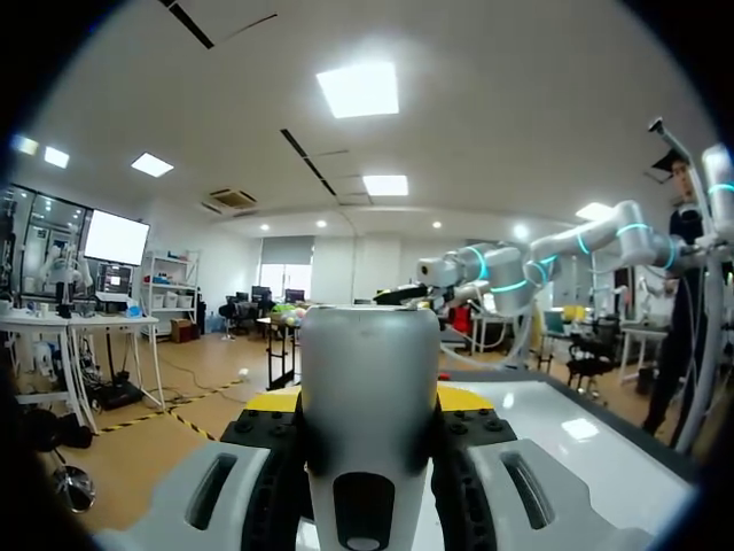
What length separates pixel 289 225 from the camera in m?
4.82

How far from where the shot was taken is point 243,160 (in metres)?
2.42

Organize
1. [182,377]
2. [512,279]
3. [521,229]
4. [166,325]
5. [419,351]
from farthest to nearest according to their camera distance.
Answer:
1. [521,229]
2. [166,325]
3. [182,377]
4. [512,279]
5. [419,351]

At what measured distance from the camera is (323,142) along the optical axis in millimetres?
2289

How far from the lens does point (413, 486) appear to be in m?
0.07

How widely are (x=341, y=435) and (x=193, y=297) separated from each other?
5142 mm

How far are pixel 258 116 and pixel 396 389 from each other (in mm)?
2534

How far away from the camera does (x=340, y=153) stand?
250.0 cm

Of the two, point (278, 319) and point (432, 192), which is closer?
point (278, 319)

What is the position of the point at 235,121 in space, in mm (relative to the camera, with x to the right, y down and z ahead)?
(-1330, -1583, 1679)

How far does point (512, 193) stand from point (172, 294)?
5905mm

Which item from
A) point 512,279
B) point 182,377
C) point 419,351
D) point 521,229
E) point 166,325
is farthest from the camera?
point 521,229

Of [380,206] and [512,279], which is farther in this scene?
[380,206]

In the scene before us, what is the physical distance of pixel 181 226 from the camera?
3566 mm

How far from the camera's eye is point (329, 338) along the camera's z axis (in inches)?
2.85

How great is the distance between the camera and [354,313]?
0.07 metres

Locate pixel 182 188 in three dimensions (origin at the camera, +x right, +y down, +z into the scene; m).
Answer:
(-3.052, -1.533, 2.789)

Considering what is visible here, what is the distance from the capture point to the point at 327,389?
2.82 inches

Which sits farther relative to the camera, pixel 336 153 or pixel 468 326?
pixel 468 326

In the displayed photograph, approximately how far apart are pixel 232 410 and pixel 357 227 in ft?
13.47

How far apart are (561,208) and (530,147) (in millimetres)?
1978

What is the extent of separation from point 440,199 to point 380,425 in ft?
13.08

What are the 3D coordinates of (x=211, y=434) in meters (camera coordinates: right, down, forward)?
(-1.109, 1.035, 1.153)
